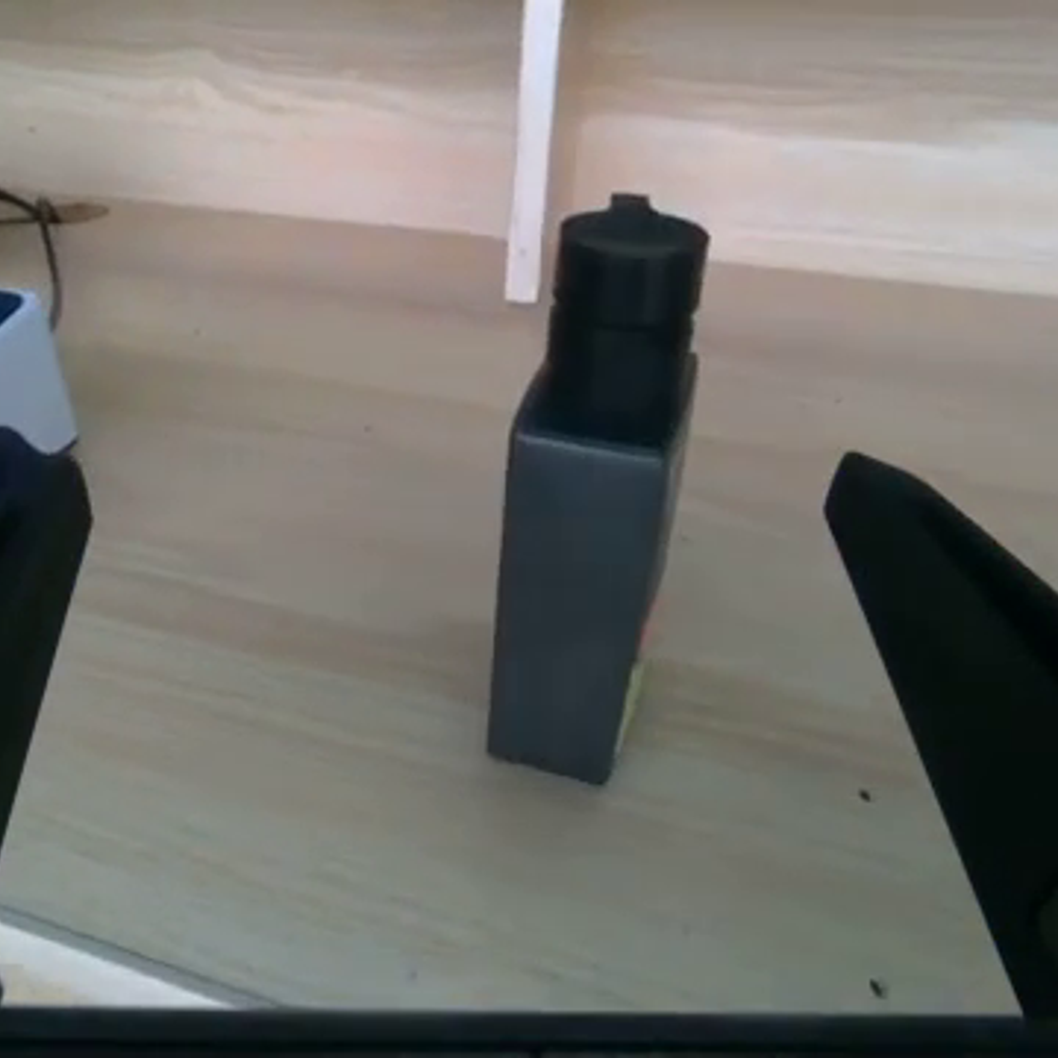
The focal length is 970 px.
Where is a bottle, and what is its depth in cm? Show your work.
Pixel: (606, 412)
Edge pixels: (510, 469), (675, 500)
Size in the image = sqrt((675 - 510)^2 + (500 - 469)^2) = 168 px
Physical size ≈ 3.4 cm
Distance = focal length * physical size / size in the image = 970 * 3.4 / 168 = 19.6 cm
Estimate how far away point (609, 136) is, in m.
0.550
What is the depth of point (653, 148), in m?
0.545
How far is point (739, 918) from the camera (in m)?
0.227
